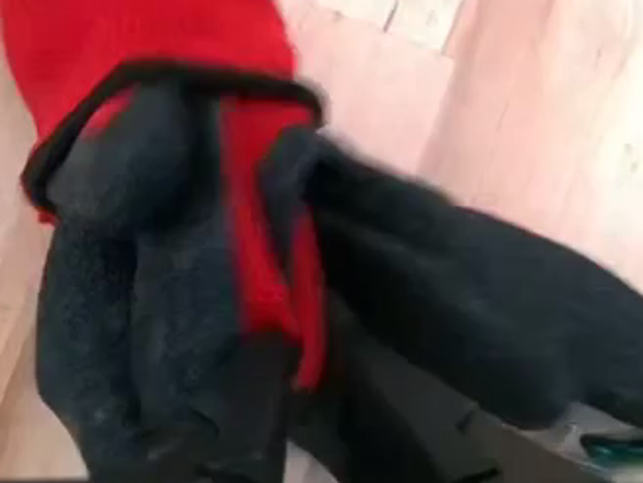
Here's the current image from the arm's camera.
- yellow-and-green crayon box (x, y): yellow-and-green crayon box not visible
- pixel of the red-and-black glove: (195, 187)
